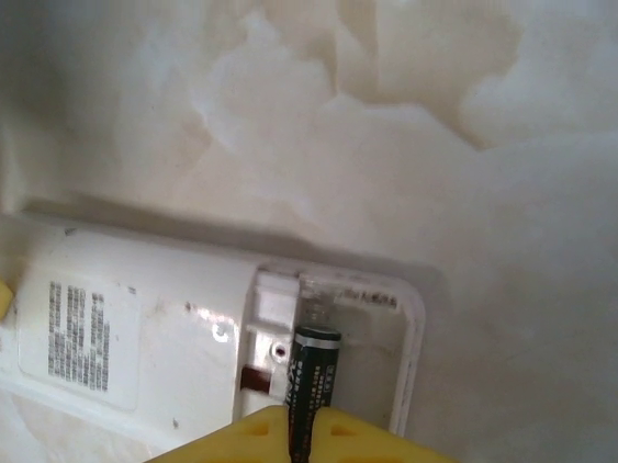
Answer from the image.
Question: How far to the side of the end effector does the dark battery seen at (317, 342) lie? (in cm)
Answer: right 0.4 centimeters

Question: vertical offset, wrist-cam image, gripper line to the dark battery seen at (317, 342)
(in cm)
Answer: up 1.9 centimeters

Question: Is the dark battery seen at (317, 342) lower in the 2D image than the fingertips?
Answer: no

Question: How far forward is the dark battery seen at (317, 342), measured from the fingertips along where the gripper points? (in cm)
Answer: 0.5 centimeters

